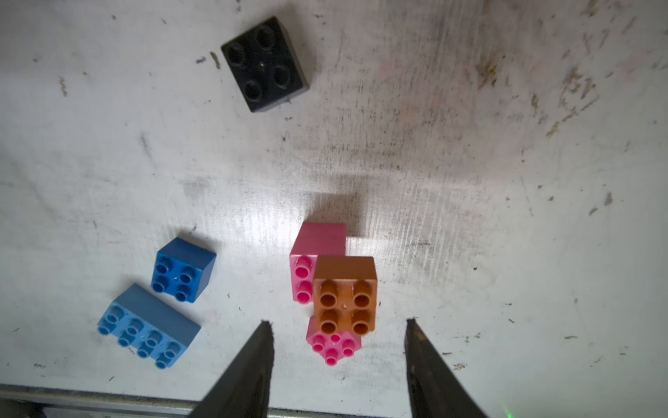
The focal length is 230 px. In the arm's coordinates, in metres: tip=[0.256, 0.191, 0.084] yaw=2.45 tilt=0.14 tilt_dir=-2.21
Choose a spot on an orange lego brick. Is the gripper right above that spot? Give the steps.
Orange lego brick: pixel (344, 276)
Spot straight below the gripper: (341, 299)
Offset right in the image ≈ 0.001 m
Offset up in the image ≈ 0.011 m
Image right, in the arm's axes = (cos(yaw), sin(yaw)) = (cos(2.45), sin(2.45)) = (-0.770, 0.638)
Image up, in the arm's axes = (-sin(yaw), cos(yaw)) = (-0.638, -0.770)
Move = offset right × image right + offset up × image up = 0.001 × (-0.770, 0.638) + 0.011 × (-0.638, -0.770) = (-0.008, -0.008) m
New position = tip + move = (0.256, 0.191) + (-0.008, -0.008) = (0.248, 0.183) m
Distance to move = √((-0.008)² + (-0.008)²) = 0.011 m
Lined up (within 0.02 m)? 0.011 < 0.02, so yes
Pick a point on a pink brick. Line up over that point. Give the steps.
Pink brick: pixel (337, 346)
Spot straight below the gripper: (341, 299)
Offset right in the image ≈ -0.002 m
Offset up in the image ≈ -0.074 m
Image right, in the arm's axes = (cos(yaw), sin(yaw)) = (cos(2.45), sin(2.45)) = (-0.770, 0.638)
Image up, in the arm's axes = (-sin(yaw), cos(yaw)) = (-0.638, -0.770)
Move = offset right × image right + offset up × image up = -0.002 × (-0.770, 0.638) + (-0.074) × (-0.638, -0.770) = (0.049, 0.056) m
New position = tip + move = (0.256, 0.191) + (0.049, 0.056) = (0.305, 0.247) m
Distance to move = √(0.049² + 0.056²) = 0.074 m
Lined up already (within 0.02 m)? 0.074 ≥ 0.02, so no
